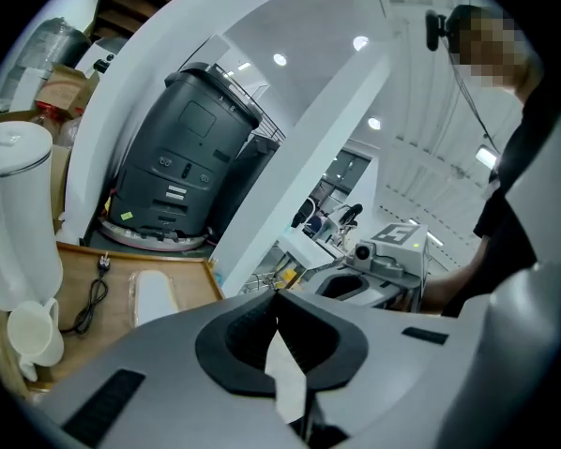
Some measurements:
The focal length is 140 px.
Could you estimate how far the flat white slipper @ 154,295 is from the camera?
22.4 cm
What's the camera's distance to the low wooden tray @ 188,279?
34.7 cm
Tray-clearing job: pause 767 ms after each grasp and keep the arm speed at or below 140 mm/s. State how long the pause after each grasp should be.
The pause after each grasp should be 767 ms.
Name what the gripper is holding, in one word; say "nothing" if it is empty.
Nothing
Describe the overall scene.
A tilted wide-angle view shows a bright indoor space with white walls and ceiling lights. A wooden tray on the left holds a white mug, a black cable and a flat white object, with a large dark grey machine behind it. A person in dark clothing stands on the right near some equipment.
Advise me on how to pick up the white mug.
Grip it gently by the handle or rim and keep clear of the tall white container right behind it.
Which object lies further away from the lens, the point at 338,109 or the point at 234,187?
The point at 234,187
